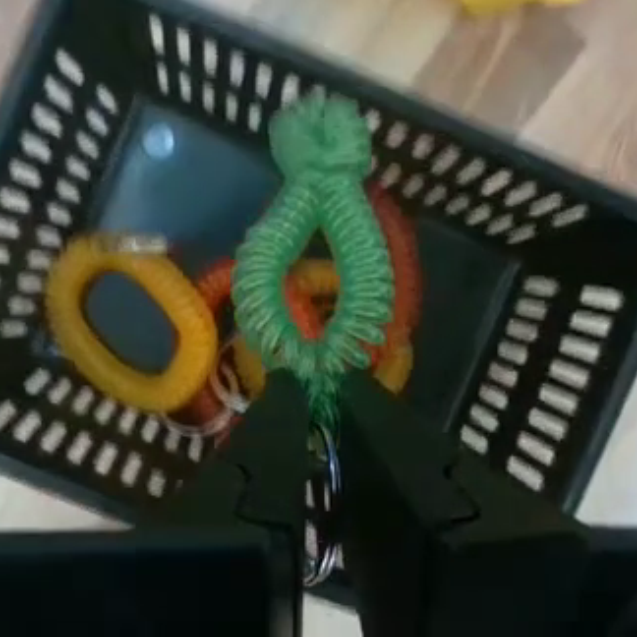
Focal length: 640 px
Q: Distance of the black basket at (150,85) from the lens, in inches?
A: 7.0 inches, roughly.
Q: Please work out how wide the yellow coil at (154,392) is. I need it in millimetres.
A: Probably around 54 millimetres.
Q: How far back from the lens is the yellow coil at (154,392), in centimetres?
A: It's about 18.0 centimetres away.
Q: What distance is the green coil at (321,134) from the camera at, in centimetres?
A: Approximately 13.5 centimetres.
